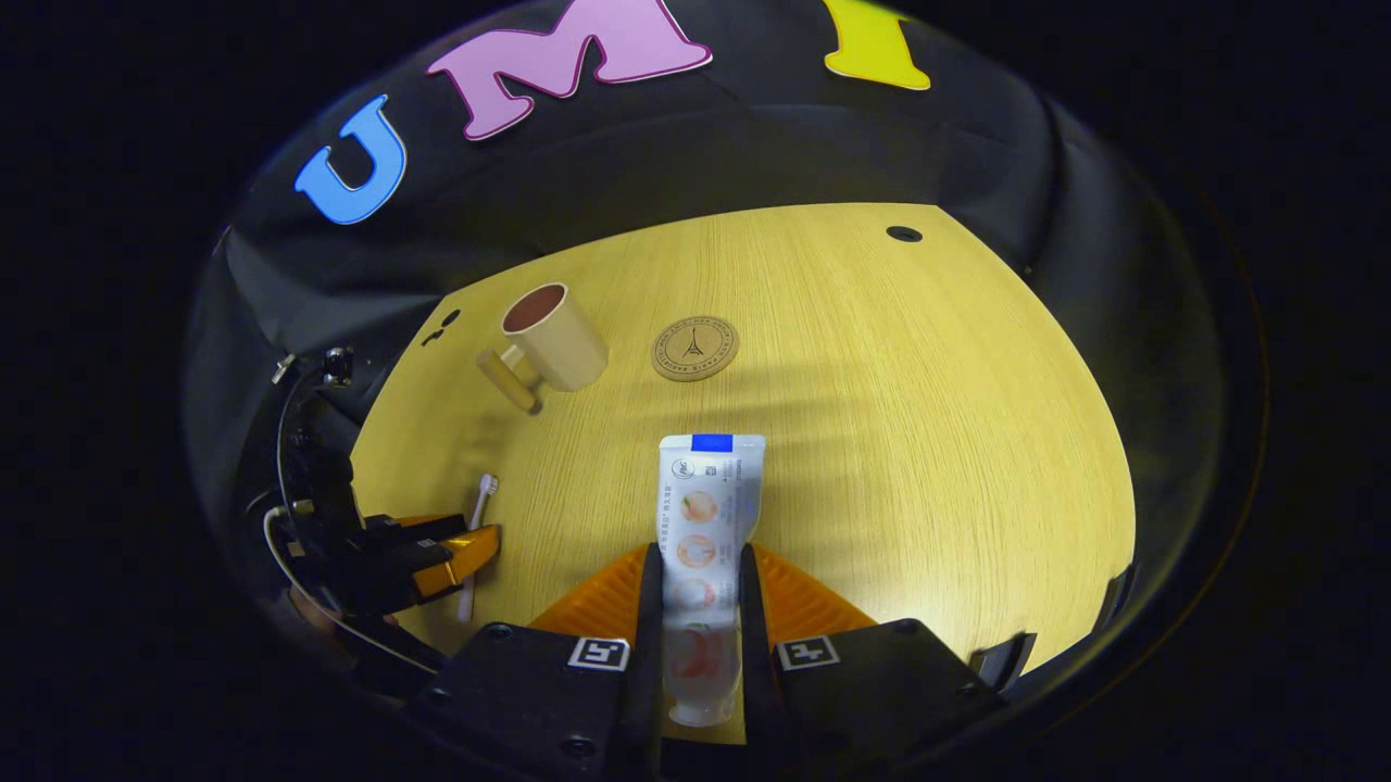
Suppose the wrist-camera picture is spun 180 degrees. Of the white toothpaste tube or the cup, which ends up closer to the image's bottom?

The cup.

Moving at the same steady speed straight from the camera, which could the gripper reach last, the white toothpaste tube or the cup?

The cup.

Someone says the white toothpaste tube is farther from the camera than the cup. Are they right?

No.

